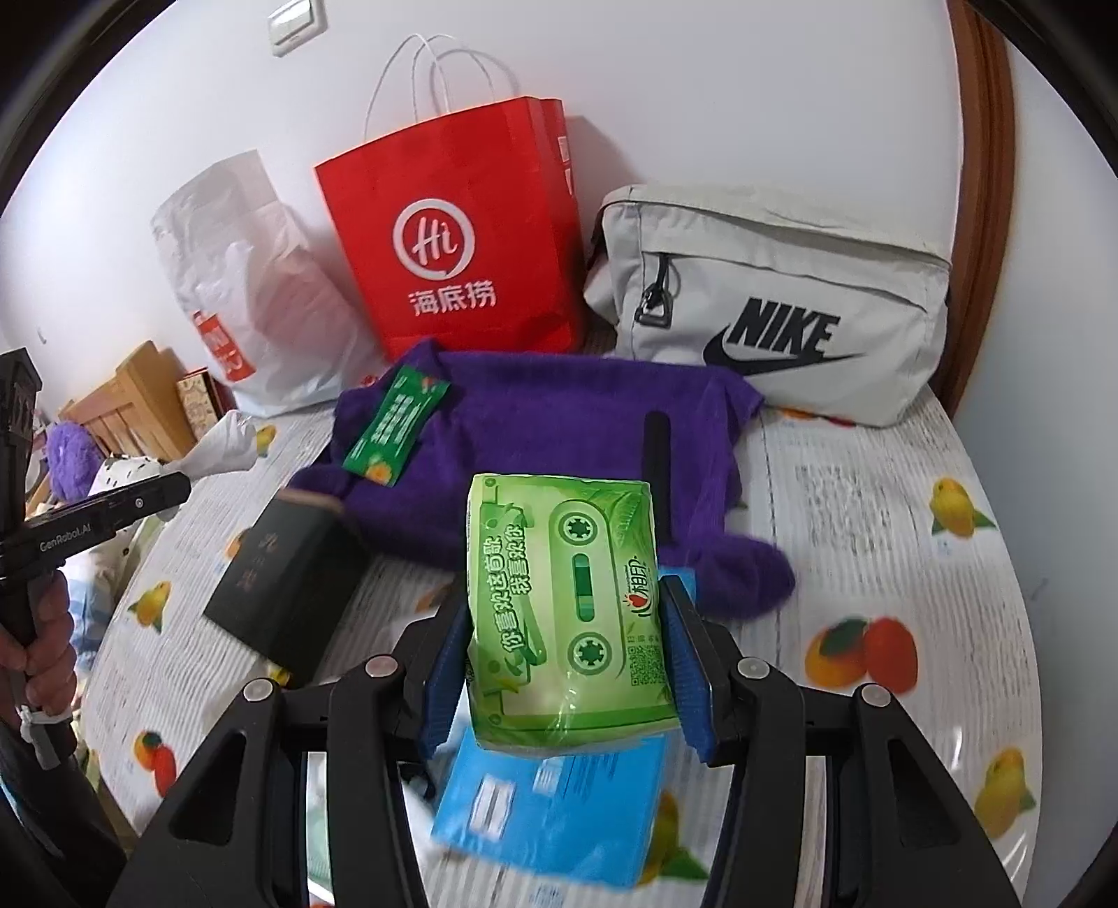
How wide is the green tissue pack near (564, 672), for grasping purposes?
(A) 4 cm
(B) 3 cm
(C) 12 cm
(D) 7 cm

A

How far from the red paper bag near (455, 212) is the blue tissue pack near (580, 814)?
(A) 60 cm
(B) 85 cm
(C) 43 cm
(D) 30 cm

C

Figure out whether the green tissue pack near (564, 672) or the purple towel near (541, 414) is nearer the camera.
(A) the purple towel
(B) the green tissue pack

B

